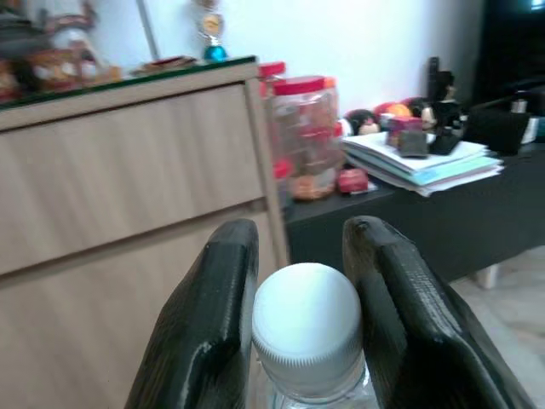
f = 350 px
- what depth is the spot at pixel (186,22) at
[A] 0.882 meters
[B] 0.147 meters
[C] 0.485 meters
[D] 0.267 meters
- [A]
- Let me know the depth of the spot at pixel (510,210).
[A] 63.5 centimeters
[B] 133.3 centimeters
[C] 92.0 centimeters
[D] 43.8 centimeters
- [C]
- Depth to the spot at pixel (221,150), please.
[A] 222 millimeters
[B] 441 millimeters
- [B]
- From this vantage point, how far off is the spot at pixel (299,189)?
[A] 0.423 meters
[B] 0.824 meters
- [B]
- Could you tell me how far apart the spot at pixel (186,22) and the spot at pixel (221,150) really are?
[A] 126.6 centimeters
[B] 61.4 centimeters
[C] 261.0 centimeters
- [B]
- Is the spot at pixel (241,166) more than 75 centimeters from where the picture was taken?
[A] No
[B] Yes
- [A]
